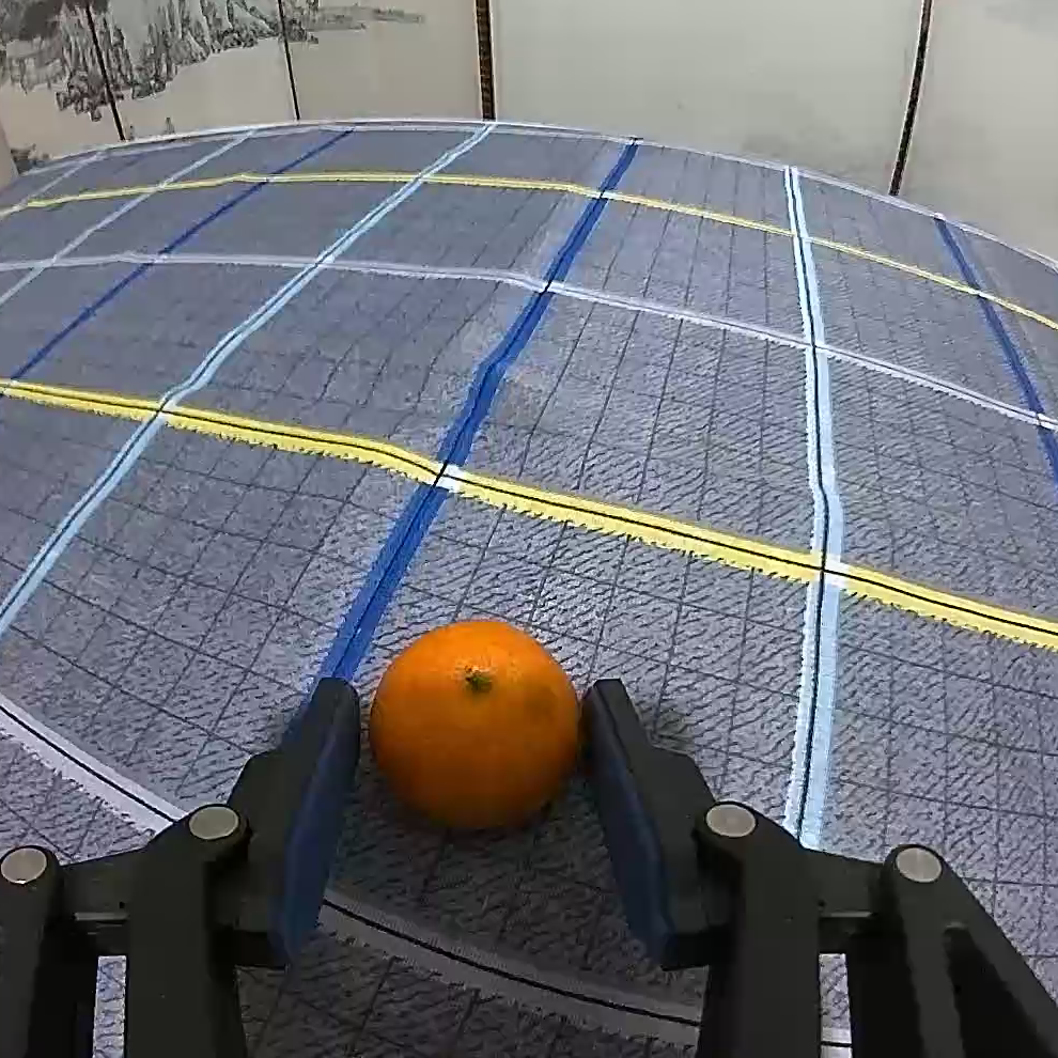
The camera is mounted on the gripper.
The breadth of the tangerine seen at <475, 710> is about 3.5 cm.
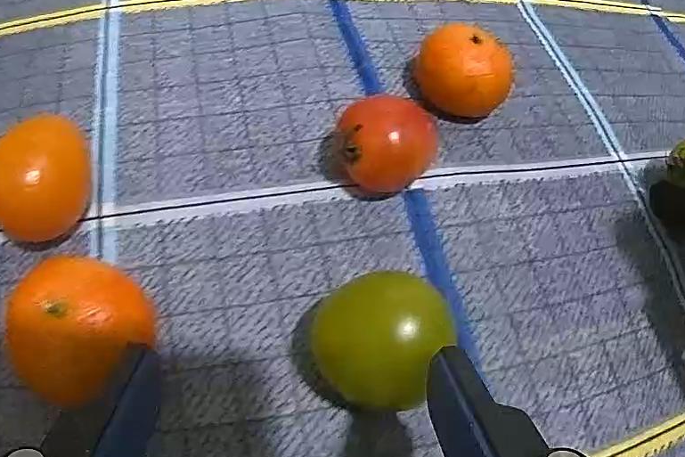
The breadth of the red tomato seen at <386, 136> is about 3.2 cm.
